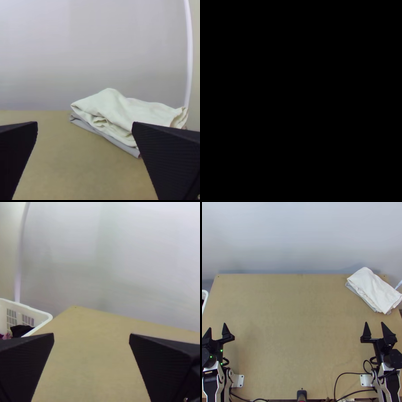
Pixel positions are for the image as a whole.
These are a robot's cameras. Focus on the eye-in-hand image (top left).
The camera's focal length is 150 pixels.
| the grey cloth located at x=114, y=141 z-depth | 0.338m |
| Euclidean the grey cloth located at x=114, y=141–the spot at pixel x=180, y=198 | 0.289m |
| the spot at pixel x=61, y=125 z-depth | 0.441m |
